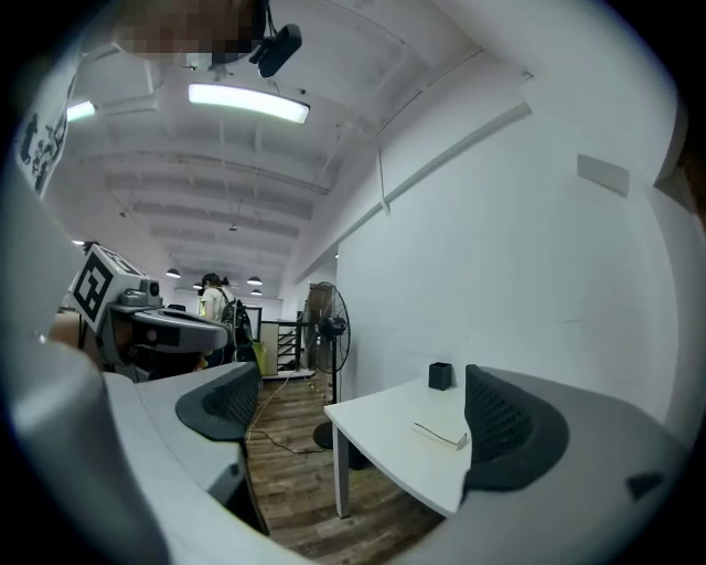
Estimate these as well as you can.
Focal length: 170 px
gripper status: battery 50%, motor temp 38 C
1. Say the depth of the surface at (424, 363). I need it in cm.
91.6 centimeters
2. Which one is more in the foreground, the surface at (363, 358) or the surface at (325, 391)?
the surface at (363, 358)
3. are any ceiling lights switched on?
Yes, there's a bright light on overhead.
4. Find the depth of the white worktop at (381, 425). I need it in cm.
46.7 centimeters
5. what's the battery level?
50%
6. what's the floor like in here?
It's brown, wood-look plank flooring.
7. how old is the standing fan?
can't tell from the photo
